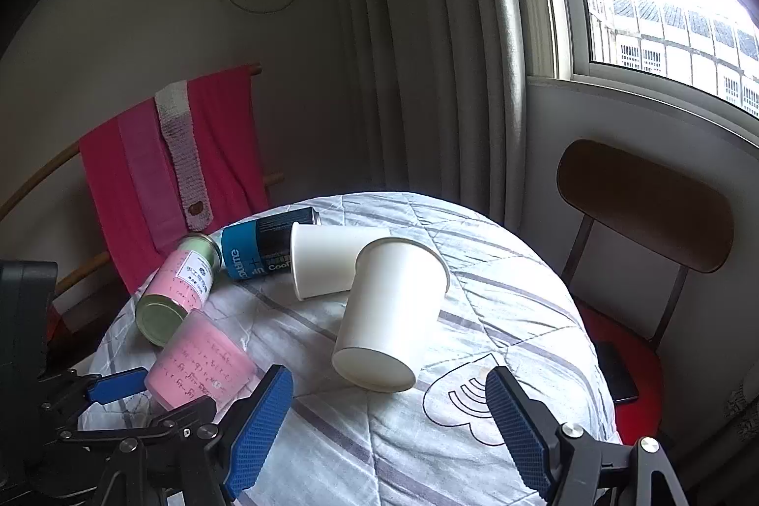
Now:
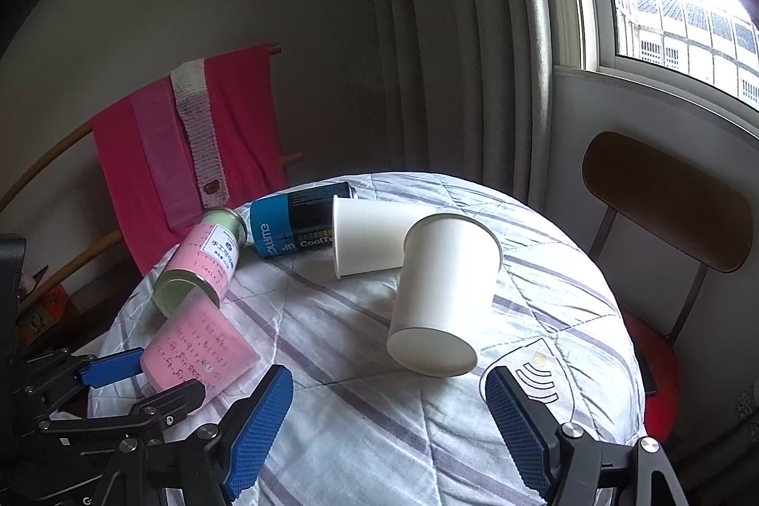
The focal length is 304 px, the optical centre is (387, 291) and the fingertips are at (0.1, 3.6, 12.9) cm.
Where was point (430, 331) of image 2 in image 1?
[368, 351]
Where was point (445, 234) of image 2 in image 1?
[388, 258]
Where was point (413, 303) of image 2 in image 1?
[353, 325]
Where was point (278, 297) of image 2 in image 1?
[247, 319]
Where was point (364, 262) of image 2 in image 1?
[324, 285]
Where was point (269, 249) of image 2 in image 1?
[240, 273]
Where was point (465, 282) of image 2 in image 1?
[406, 304]
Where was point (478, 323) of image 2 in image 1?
[421, 342]
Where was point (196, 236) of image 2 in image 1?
[173, 262]
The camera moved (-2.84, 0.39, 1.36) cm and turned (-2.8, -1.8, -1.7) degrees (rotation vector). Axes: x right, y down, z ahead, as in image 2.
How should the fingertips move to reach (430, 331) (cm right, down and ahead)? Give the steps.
In image 1: (368, 351)
Lens distortion: small
With the camera's turn undone = (368, 351) rotated by (2.8, 1.8, 1.7) degrees = (376, 335)
Shift in x = 376 - 430 = -54 px
Pixels from centre = 376 - 387 = -11 px
Depth = (focal length * move right - pixels from centre * move ahead) / shift = (304 * (-2.84) - (-11) * 1.36) / (-54) = (-863.36 - (-14.96)) / (-54) = -848.4 / (-54) = 15.7 cm
Right of the camera = (x - centre x) * depth / focal length = (430 - 387) * 15.7 / 304 = 2.2 cm
Down from the camera = (y - centre y) * depth / focal length = (331 - 291) * 15.7 / 304 = 2.1 cm
From the fingertips = (right, down, depth) - fingertips = (2.2, 2.1, 15.7) - (0.1, 3.6, 12.9) = (2.1, -1.5, 2.8) cm
Between the fingers? no
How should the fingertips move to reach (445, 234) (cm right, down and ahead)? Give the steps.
In image 1: (388, 258)
Lens distortion: small
With the camera's turn undone = (388, 258) rotated by (2.8, 1.8, 1.7) degrees = (399, 243)
Shift in x = 399 - 445 = -46 px
Pixels from centre = 399 - 387 = 12 px
Depth = (focal length * move right - pixels from centre * move ahead) / shift = (304 * (-2.84) - 12 * 1.36) / (-46) = (-863.36 - 16.32) / (-46) = -879.68 / (-46) = 19.1 cm
Right of the camera = (x - centre x) * depth / focal length = (445 - 387) * 19.1 / 304 = 3.6 cm
Down from the camera = (y - centre y) * depth / focal length = (234 - 291) * 19.1 / 304 = -3.6 cm
From the fingertips = (right, down, depth) - fingertips = (3.6, -3.6, 19.1) - (0.1, 3.6, 12.9) = (3.5, -7.2, 6.2) cm
Between the fingers? no
